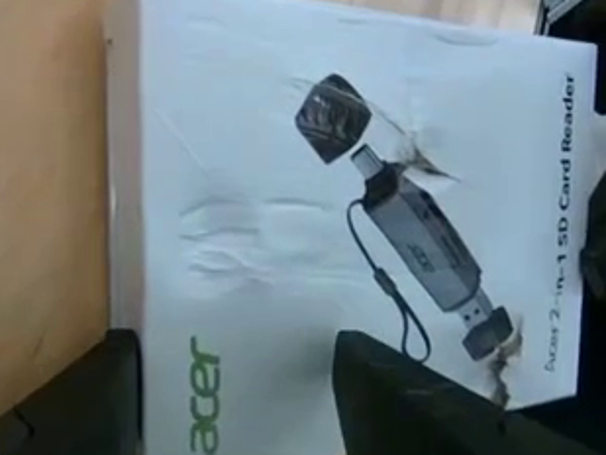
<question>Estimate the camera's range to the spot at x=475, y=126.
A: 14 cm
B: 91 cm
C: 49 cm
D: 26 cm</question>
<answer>A: 14 cm</answer>
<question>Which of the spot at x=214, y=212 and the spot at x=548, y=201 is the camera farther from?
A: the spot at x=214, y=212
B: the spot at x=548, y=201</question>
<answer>B: the spot at x=548, y=201</answer>
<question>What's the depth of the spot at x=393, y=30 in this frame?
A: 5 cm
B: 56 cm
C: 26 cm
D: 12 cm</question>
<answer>D: 12 cm</answer>
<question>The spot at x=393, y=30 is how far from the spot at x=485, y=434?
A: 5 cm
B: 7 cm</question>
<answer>B: 7 cm</answer>
